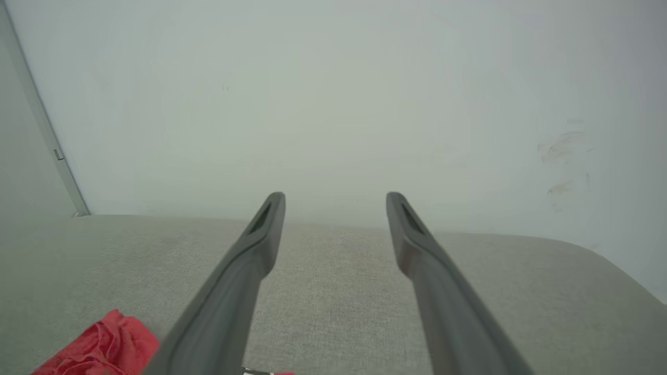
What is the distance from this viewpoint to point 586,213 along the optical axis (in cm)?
53.8

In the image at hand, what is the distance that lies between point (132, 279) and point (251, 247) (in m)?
0.376

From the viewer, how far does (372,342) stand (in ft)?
0.797

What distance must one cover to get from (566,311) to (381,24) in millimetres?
531

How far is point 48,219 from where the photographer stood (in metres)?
0.778

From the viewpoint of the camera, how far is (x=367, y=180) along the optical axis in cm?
61.7

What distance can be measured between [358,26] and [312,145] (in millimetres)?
264

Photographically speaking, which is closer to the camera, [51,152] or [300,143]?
[300,143]

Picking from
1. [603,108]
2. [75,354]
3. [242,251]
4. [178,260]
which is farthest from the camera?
[603,108]

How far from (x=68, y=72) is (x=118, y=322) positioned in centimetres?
83.8

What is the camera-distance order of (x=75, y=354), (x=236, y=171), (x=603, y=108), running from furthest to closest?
(x=236, y=171), (x=603, y=108), (x=75, y=354)

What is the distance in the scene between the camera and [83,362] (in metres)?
0.183

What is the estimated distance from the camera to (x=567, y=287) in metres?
0.305

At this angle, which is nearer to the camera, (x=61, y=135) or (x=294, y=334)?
(x=294, y=334)

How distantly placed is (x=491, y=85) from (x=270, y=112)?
0.473 meters

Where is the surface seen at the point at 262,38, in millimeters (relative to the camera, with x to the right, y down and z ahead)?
(-152, -315, 549)

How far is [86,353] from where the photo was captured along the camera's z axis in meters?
0.204

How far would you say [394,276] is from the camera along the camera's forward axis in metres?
0.327

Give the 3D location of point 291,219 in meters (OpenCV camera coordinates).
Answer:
(-0.113, 0.099, 0.704)

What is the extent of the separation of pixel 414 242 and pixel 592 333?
0.319 metres

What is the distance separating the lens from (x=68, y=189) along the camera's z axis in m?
0.834

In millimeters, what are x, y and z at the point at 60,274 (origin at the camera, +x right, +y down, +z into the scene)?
(-402, 136, 353)

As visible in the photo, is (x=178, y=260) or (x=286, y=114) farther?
(x=286, y=114)
